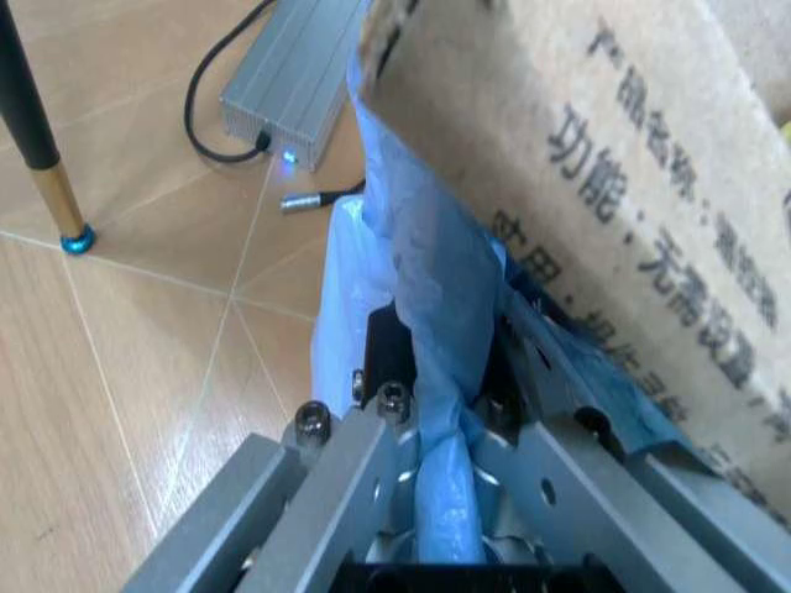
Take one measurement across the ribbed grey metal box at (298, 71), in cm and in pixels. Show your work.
Real size ≈ 14.1 cm
Opposite edges: (247, 50), (346, 91)
Apparent size = √((346 - 247)² + (91 - 50)²) = 107 px
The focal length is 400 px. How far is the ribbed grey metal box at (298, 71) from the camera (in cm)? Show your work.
Depth = focal length · real size / apparent size = 400 · 14.1 / 107 = 52.7 cm
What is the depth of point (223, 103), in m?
0.52
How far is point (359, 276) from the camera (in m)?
0.13
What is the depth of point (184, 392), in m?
0.42
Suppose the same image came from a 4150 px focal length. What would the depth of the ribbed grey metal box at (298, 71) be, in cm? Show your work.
Depth = focal length · real size / apparent size = 4150 · 14.1 / 107 = 546.9 cm
